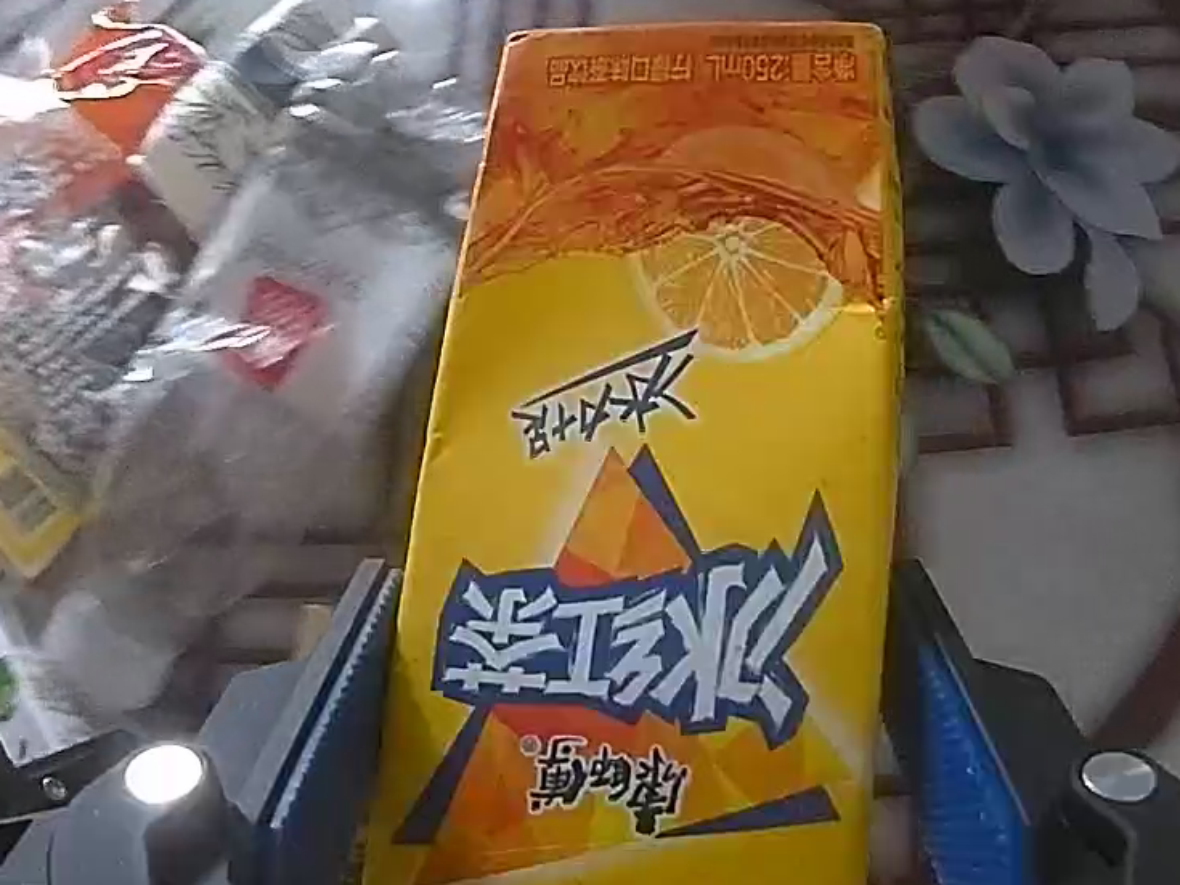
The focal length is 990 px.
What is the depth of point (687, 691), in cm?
9.8
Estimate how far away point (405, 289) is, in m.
0.21
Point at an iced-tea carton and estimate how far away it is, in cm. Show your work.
Position in the image: (639, 623)
Edges: (416, 509), (888, 551)
Span in pixels = √((888 - 416)² + (551 - 509)²) = 474 px
Real span ≈ 5.4 cm
Distance from the camera = focal length · real span / span in pixels = 990 · 5.4 / 474 = 11.3 cm
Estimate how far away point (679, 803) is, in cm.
9.3
